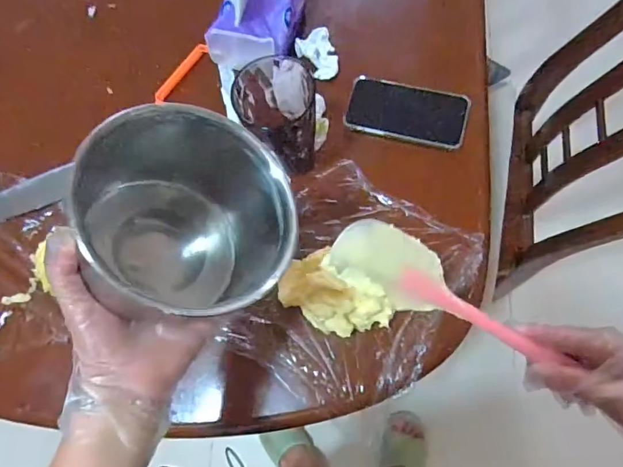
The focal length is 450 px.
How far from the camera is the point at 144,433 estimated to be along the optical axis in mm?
311

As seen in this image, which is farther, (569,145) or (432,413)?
(432,413)

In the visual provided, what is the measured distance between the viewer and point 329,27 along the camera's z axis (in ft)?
2.049

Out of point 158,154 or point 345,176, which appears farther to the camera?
point 345,176

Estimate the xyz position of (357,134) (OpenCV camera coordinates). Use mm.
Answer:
(60, -129, 588)

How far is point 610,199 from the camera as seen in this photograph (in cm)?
105.4

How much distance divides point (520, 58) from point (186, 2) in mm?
1264

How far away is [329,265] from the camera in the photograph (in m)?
0.319

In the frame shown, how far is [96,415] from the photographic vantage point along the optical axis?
29.9cm

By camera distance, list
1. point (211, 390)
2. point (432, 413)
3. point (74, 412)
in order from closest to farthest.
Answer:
point (74, 412) → point (211, 390) → point (432, 413)

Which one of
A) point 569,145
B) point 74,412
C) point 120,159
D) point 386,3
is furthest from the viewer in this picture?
point 569,145

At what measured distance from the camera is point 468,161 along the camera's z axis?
56.2cm

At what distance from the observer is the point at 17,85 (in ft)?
2.237

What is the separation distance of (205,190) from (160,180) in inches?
1.47

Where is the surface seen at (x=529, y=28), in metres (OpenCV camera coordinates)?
(0.752, -0.707, 1.550)

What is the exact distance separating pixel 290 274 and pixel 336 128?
0.213m

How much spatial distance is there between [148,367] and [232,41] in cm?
43.3

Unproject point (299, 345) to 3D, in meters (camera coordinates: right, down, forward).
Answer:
(-0.013, 0.127, 0.512)

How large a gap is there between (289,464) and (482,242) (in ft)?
2.590

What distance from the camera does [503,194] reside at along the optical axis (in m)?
0.850

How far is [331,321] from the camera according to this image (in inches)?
19.08

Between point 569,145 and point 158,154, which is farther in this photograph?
point 569,145

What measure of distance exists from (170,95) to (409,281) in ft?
1.474
